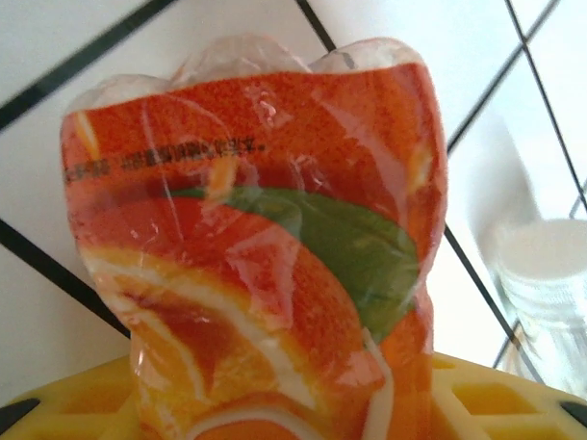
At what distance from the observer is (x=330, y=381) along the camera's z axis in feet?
0.169

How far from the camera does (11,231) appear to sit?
80 mm

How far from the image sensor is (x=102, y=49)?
0.286ft

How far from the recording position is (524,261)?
14.9 centimetres

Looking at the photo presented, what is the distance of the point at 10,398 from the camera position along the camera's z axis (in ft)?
0.266

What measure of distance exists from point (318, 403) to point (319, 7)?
4.45 inches

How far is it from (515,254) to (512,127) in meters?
0.064

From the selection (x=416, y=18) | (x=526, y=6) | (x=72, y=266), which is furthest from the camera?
(x=526, y=6)

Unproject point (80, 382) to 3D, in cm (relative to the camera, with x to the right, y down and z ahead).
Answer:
(-4.0, 3.0, 7.0)

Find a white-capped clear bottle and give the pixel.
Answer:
(553, 278)

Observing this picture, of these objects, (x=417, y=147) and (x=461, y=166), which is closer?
(x=417, y=147)

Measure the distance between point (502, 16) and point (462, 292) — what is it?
124mm

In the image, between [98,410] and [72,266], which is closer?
[98,410]

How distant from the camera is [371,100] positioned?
0.189ft

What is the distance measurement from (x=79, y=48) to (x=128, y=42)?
0.011m

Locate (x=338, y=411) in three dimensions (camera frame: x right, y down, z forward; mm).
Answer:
(6, 26, 52)

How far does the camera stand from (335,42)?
0.122 meters

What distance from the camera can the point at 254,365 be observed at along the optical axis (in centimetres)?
5.1

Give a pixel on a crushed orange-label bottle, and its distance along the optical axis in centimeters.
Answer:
(265,259), 5.2 centimeters
